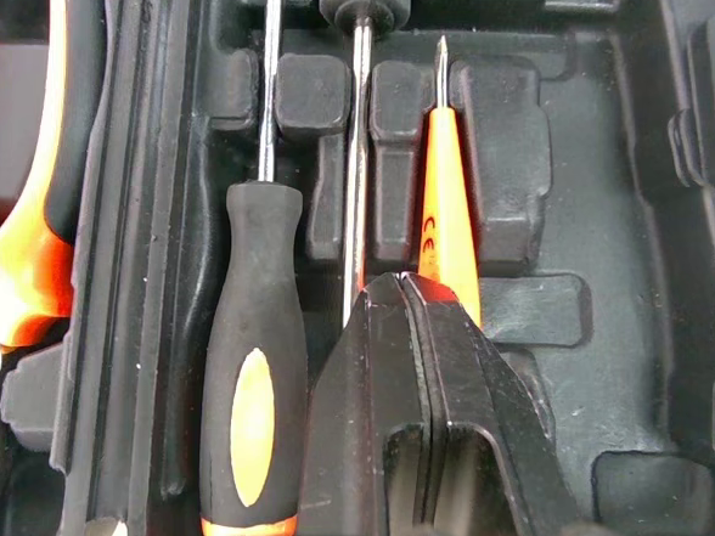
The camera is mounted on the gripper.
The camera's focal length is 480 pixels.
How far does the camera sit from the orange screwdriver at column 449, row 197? 106 mm
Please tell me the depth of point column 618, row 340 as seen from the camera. 116 mm
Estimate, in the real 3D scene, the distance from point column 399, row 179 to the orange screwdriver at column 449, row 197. 12 mm
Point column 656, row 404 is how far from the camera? 114 mm
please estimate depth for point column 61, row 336 105 mm
